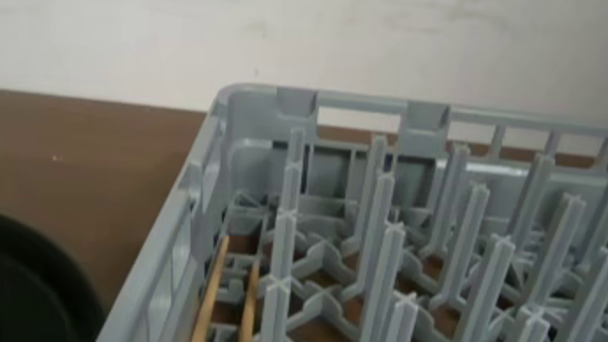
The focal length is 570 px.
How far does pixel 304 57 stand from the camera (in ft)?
1.957

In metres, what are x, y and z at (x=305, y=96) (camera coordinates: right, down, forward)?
(0.000, -0.055, 0.424)

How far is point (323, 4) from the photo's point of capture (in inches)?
22.50

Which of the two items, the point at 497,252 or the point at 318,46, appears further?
the point at 318,46

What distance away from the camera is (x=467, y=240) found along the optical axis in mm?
367

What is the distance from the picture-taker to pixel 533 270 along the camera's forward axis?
36.5 cm

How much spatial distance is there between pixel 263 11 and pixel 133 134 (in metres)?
0.180

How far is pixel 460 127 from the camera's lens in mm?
512

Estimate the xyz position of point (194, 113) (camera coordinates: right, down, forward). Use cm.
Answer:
(-12.0, -6.2, 62.0)

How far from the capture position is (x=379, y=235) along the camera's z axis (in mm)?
386

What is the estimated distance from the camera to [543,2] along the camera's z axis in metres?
0.562

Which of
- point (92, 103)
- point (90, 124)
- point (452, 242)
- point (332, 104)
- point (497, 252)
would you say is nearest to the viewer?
point (497, 252)

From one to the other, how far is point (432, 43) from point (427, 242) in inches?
9.62

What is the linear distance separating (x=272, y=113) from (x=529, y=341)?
24.5cm

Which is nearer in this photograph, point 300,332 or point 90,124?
point 300,332

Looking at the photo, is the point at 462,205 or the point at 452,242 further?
the point at 462,205

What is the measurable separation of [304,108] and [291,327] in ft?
0.551

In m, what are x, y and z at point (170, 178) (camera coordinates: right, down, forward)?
(-0.117, 0.007, 0.492)

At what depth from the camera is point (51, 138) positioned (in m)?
0.535

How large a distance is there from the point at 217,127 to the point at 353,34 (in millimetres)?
267

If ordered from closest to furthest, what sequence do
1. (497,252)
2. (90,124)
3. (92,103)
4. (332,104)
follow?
(497,252) → (332,104) → (90,124) → (92,103)

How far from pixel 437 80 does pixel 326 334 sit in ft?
1.149

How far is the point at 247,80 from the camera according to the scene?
61.0cm
